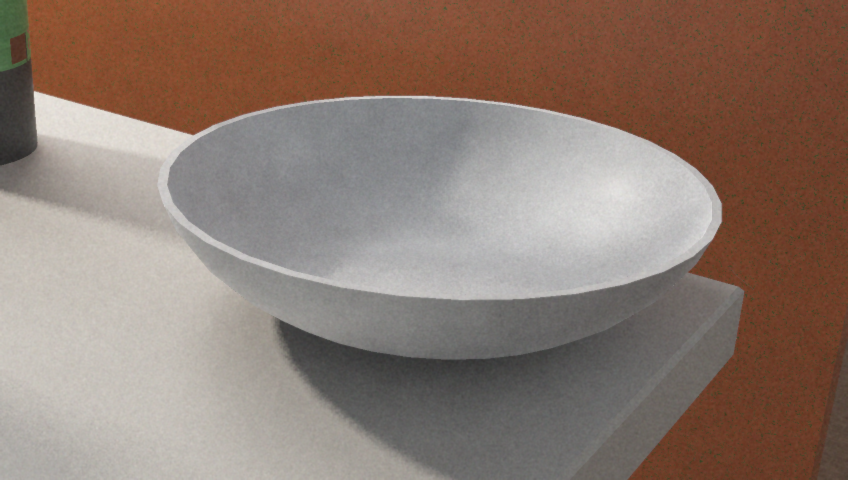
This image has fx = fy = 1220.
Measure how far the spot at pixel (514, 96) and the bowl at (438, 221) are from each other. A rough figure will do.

0.20 metres

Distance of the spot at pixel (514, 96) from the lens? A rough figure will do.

0.65 metres

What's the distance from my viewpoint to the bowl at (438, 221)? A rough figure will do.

0.47 metres

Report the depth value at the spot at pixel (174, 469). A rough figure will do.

0.32 metres

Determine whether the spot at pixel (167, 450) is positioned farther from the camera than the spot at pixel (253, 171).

no

